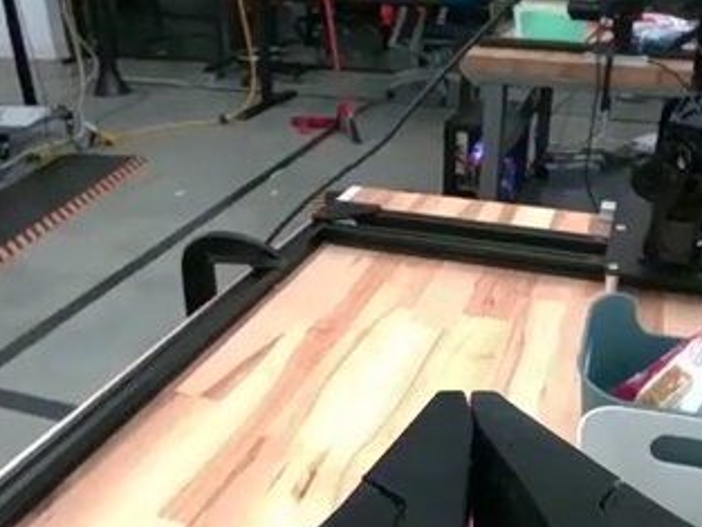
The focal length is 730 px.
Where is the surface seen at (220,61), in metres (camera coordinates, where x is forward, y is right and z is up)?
(5.345, -0.923, 1.442)

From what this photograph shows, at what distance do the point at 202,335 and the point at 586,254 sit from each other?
389 mm

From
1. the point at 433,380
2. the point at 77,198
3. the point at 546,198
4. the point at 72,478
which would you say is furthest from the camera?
the point at 77,198

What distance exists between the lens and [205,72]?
220.00 inches

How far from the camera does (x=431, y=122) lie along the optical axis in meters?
4.260

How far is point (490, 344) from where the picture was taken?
23.96 inches

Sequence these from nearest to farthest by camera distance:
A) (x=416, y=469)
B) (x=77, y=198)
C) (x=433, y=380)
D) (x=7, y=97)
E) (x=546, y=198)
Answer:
(x=416, y=469) < (x=433, y=380) < (x=546, y=198) < (x=77, y=198) < (x=7, y=97)

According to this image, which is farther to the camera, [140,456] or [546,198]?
[546,198]

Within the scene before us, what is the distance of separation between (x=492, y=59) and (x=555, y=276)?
4.374ft

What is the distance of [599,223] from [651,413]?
1.558 ft

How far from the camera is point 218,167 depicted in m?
3.773

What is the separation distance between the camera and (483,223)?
2.643 feet

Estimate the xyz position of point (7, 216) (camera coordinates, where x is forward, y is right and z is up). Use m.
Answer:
(3.242, -1.479, 0.200)

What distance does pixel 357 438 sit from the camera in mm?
500

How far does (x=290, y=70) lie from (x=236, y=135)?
1057 millimetres

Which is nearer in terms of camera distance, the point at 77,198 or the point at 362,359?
the point at 362,359

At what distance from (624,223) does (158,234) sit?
2473 mm

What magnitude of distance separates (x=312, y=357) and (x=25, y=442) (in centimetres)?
147.2

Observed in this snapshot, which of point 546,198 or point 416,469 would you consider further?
point 546,198

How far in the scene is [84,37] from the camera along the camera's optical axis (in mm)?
5142

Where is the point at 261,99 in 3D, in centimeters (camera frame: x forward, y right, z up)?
(474.4, -56.5, 104.2)

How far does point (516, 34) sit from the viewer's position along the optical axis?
211.4 cm

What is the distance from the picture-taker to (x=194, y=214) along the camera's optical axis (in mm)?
3194
